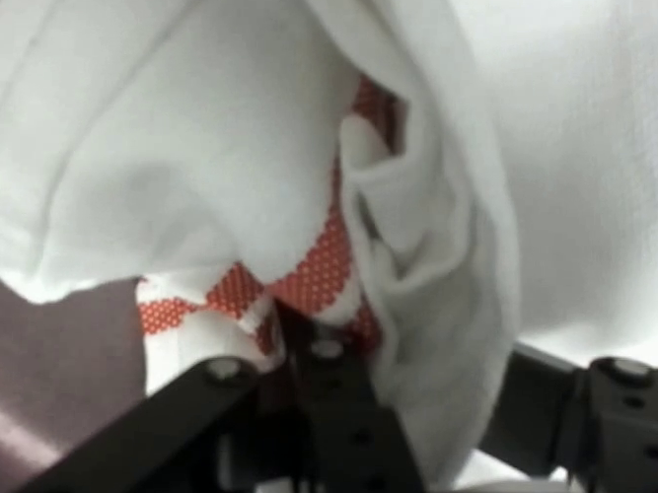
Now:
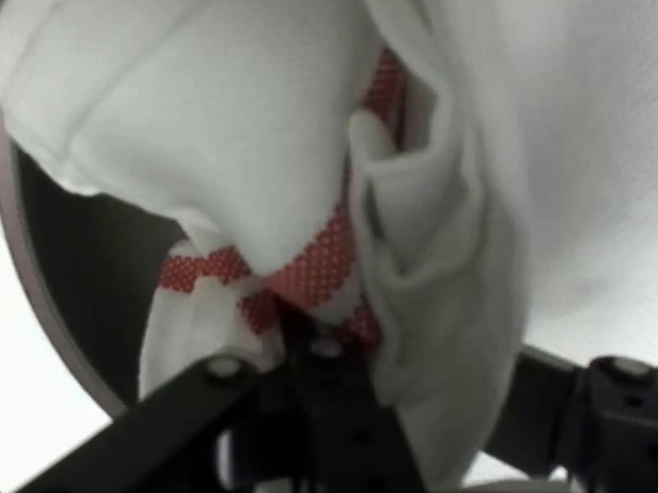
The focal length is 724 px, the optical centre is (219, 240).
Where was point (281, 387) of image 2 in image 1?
on the gripper
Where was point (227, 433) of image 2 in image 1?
on the gripper
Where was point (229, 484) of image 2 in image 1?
on the gripper
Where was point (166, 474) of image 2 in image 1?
on the gripper
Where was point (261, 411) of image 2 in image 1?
on the gripper
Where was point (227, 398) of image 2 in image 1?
on the gripper
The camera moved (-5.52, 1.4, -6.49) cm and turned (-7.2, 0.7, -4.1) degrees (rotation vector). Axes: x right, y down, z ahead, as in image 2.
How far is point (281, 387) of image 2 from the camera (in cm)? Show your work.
Same point in image 1: it moves with the camera, so can't triangulate
Depth ≈ 12.5 cm
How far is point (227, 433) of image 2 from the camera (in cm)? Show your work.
Same point in image 1: it moves with the camera, so can't triangulate
Depth ≈ 11.4 cm
